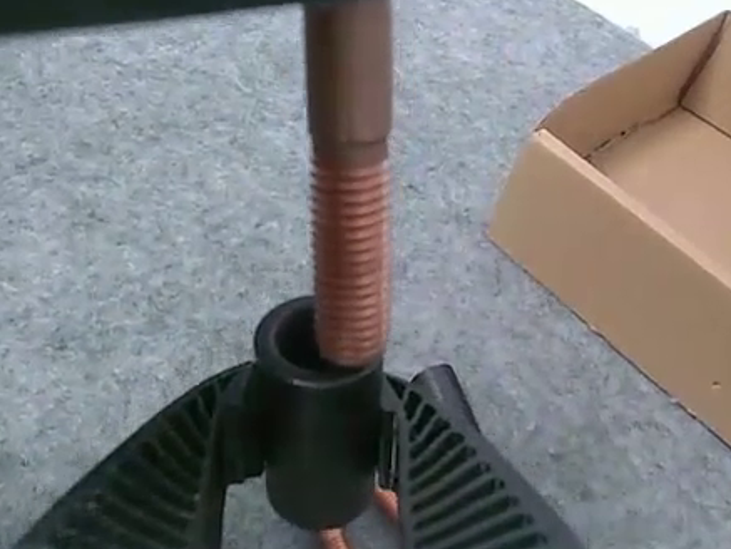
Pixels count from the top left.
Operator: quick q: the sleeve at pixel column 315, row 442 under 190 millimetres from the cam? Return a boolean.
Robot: True
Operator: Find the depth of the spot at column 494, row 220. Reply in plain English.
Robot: 349 millimetres.
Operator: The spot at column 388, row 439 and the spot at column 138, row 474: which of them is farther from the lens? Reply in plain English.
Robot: The spot at column 388, row 439.
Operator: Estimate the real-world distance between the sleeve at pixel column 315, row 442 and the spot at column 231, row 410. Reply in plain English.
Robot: ~13 millimetres
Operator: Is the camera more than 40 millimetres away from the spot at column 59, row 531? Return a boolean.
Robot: True
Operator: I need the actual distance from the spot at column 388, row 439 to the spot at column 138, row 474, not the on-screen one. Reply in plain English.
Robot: 38 millimetres or so.
